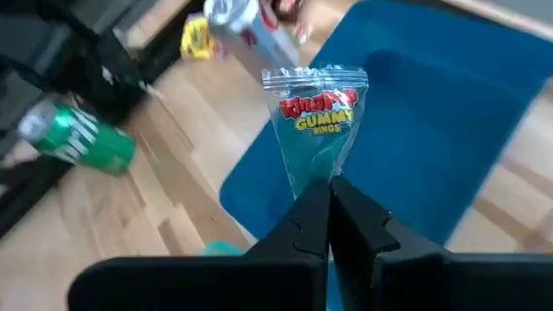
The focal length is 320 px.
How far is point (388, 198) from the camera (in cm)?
30.1
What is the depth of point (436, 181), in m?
0.290
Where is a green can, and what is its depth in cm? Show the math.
Pixel: (65, 133)
Endpoints: (68, 161), (86, 113)
Span in the image = √((86 - 68)² + (161 - 113)²) = 51 px
Real span ≈ 6.4 cm
Distance = focal length × real span / span in the image = 320 × 6.4 / 51 = 40.2 cm
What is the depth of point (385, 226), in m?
0.070
